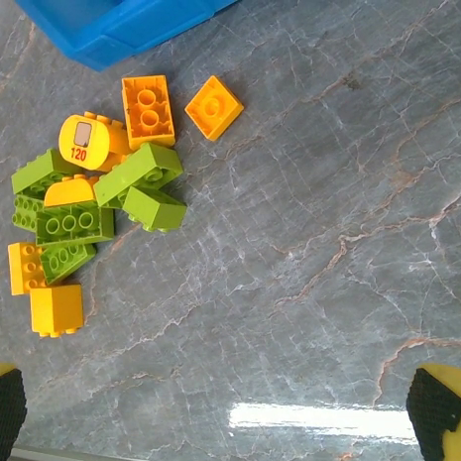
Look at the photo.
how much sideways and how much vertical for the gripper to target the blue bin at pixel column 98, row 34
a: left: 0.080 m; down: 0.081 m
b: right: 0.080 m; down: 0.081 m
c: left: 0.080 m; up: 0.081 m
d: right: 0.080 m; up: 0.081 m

c

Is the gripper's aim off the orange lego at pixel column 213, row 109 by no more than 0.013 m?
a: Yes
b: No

b

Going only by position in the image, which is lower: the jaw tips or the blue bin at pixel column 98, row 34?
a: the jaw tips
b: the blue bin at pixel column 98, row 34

a

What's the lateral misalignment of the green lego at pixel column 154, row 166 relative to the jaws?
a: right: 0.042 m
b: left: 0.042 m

b

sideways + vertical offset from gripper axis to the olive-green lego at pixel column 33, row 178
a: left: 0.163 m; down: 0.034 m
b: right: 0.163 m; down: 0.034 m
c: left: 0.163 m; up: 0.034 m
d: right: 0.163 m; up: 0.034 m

a

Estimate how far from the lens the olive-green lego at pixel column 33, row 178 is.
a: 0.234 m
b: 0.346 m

b

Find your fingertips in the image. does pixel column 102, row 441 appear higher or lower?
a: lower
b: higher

a

